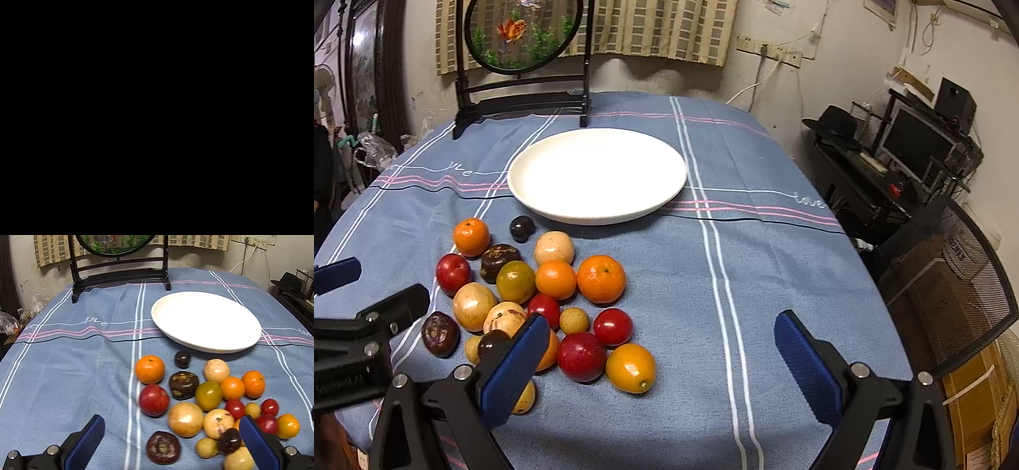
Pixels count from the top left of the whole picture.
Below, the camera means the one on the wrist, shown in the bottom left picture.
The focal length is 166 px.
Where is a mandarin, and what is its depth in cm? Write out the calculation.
Pixel: (149, 369)
Edges: (134, 369), (164, 369)
Apparent size = 164 - 134 = 30 px
True size: about 4.6 cm
Depth = focal length * true size / apparent size = 166 * 4.6 / 30 = 25.5 cm
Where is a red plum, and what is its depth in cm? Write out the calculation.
Pixel: (154, 400)
Edges: (143, 387), (163, 413)
Apparent size = sqrt((163 - 143)^2 + (413 - 387)^2) = 33 px
True size: about 4.3 cm
Depth = focal length * true size / apparent size = 166 * 4.3 / 33 = 21.6 cm
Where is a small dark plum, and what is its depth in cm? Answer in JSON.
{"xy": [229, 441], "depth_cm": 16.2}
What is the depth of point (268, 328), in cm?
38.4
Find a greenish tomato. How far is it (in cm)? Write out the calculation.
Pixel: (208, 395)
Edges: (195, 400), (222, 391)
Apparent size = sqrt((222 - 195)^2 + (400 - 391)^2) = 28 px
True size: about 3.9 cm
Depth = focal length * true size / apparent size = 166 * 3.9 / 28 = 23.1 cm
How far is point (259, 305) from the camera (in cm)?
46.8
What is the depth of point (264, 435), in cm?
7.9
